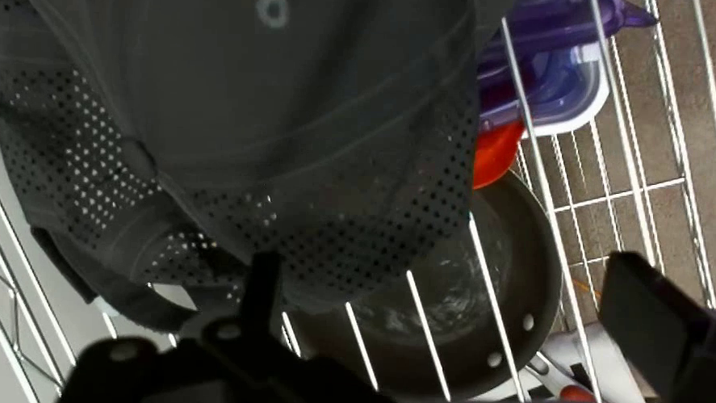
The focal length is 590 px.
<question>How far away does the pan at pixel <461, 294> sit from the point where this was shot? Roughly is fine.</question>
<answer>579 millimeters.</answer>
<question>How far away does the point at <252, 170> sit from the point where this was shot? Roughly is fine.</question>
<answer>164 millimeters.</answer>
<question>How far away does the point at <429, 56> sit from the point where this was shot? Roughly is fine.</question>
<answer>155 millimeters.</answer>
